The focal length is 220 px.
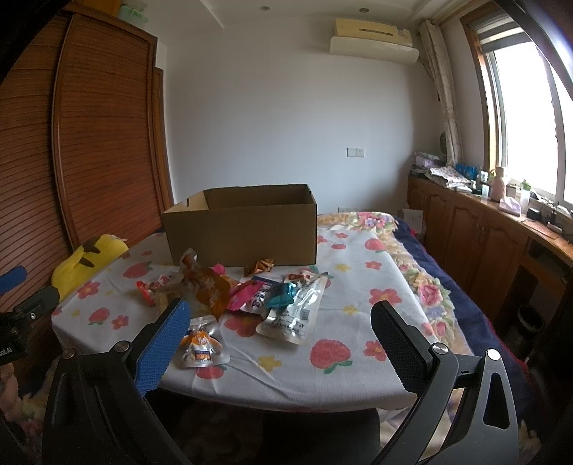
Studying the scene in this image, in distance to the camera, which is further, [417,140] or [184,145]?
[184,145]

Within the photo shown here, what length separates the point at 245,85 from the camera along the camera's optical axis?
1.762 metres

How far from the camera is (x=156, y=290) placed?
1.095 feet

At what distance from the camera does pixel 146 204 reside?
1.118 m

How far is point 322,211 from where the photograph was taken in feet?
7.292

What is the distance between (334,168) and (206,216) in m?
1.872

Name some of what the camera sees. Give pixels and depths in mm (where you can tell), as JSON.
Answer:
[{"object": "clear pouch", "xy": [297, 311]}, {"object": "floral blanket", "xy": [423, 286], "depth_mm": 697}, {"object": "strawberry-print cloth", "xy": [358, 322], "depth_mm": 277}, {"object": "small silver pouch", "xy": [201, 347], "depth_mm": 233}, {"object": "orange bag", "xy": [211, 290], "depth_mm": 302}, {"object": "open cardboard box", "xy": [244, 229], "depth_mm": 405}]

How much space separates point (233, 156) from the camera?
206.8 cm

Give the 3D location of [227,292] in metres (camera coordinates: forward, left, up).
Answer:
(0.287, 0.073, -0.074)

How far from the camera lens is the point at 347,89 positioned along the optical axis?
1.692 metres

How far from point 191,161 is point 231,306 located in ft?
7.286

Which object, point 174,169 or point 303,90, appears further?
point 174,169

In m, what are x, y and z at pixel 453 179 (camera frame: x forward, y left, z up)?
(1.301, -1.362, 0.457)

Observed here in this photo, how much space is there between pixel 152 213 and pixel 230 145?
1.184m

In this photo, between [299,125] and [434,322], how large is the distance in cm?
192.4

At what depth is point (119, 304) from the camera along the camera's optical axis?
0.311 m

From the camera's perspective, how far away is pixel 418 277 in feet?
2.463

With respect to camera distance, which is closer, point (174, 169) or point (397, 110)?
point (397, 110)
